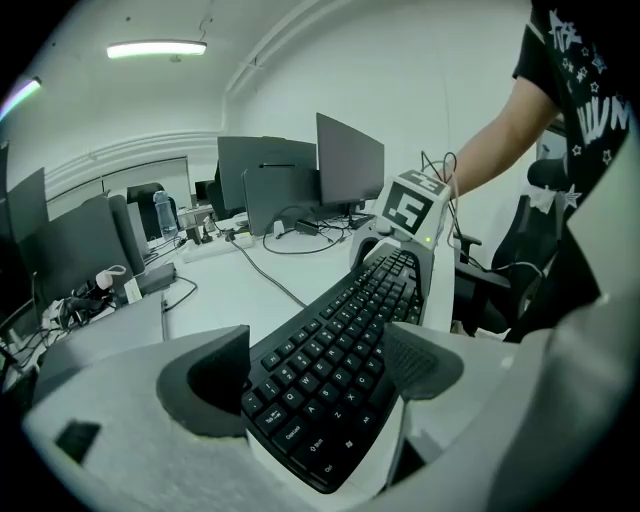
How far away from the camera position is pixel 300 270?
0.352 meters

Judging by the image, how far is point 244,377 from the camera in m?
0.066

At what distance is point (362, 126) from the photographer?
1.052 metres

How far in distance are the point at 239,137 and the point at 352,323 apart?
2.642ft

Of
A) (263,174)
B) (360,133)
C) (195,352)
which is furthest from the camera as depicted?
(360,133)

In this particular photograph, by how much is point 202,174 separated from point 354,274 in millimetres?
3402

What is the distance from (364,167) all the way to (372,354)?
838 mm

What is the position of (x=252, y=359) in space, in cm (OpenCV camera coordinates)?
(-7.2, 11.2, 13.2)

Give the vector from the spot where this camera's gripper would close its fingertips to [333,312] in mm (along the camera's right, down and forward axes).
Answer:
(9, 25, 83)

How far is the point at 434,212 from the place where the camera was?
0.136 meters

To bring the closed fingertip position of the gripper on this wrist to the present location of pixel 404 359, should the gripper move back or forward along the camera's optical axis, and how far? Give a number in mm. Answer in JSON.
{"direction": "back", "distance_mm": 50}

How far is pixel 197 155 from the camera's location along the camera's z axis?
2014mm

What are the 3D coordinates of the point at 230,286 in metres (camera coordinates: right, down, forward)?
(-0.191, 0.071, 0.290)

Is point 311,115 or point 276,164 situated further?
point 311,115

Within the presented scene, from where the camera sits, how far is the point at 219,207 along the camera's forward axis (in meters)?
1.011

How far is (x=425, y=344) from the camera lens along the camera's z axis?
51 mm

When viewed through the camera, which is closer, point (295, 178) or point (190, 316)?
point (190, 316)

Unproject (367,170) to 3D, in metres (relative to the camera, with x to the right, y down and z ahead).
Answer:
(0.260, -0.461, 0.759)

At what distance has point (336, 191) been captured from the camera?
0.622 m

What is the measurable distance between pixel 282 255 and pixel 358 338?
0.320 meters

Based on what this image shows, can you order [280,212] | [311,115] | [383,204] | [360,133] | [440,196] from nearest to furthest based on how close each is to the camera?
[440,196], [383,204], [280,212], [360,133], [311,115]

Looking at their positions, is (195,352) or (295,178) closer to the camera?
(195,352)

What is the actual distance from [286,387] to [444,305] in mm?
282

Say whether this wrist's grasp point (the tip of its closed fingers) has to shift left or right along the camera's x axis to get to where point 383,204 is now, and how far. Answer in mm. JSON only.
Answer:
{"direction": "right", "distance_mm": 73}

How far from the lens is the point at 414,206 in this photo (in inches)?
5.97

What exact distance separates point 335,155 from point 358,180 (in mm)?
209

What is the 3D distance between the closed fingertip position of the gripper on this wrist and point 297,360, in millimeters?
68
